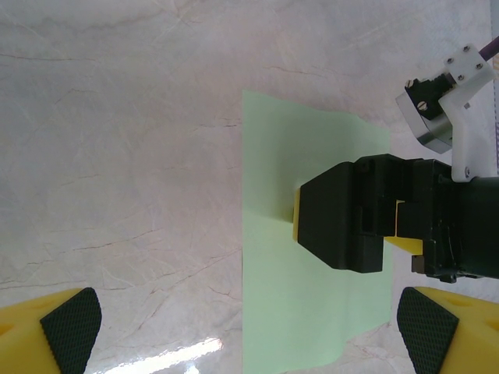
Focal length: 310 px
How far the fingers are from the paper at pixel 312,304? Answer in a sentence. The straight-line distance between the gripper tips and the paper at pixel 312,304 is 16.6 centimetres.
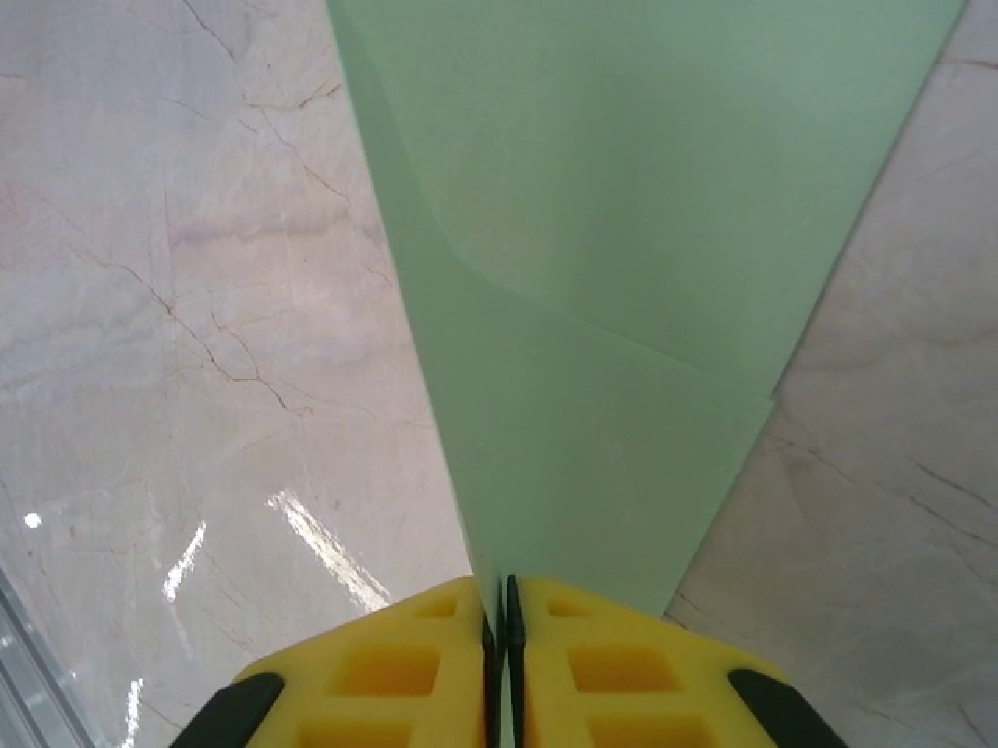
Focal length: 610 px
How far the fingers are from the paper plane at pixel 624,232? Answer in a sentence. The straight-line distance between the gripper tips and the paper plane at pixel 624,232 is 6.2 centimetres.
